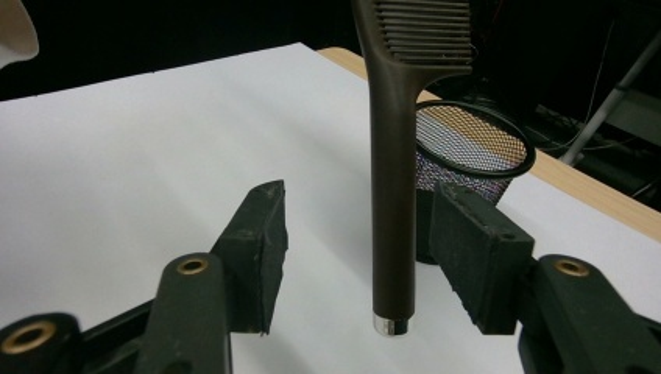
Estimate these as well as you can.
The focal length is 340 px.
**Question:** The cup seen at (476, 147) vs the handle seen at (393, 211), which is nearer the lens?
**Answer:** The handle.

**Question:** Given the spot at (515, 289) and the spot at (362, 293), return the one farther from the camera.
**Answer:** The spot at (362, 293) sits farther back.

**Question:** what is distance of the spot at (25, 346) to the camera
**Answer:** 5cm, roughly.

**Question:** Is the spot at (153, 217) less than 10cm away from where the picture was taken?
**Answer:** nope

**Question:** Estimate depth: the spot at (178, 119).
**Answer:** 37cm, roughly.

**Question:** the depth at the spot at (446, 309)?
**Answer:** Close to 24cm.

